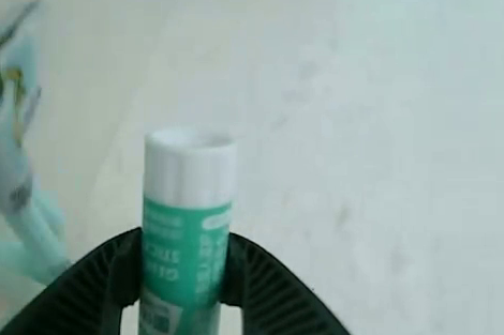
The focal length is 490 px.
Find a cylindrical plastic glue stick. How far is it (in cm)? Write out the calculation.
Location: (183, 270)
Opposite edges: (142, 264), (224, 268)
Apparent size = √((224 - 142)² + (268 - 264)²) = 82 px
Actual size ≈ 2.1 cm
Depth = focal length × actual size / apparent size = 490 × 2.1 / 82 = 12.5 cm
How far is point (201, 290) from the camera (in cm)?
12.3
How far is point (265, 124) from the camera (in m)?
0.279
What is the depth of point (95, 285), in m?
0.110
